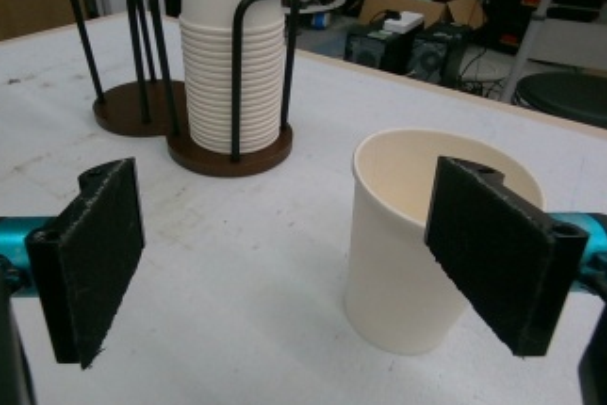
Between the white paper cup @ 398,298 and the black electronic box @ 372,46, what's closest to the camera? white paper cup
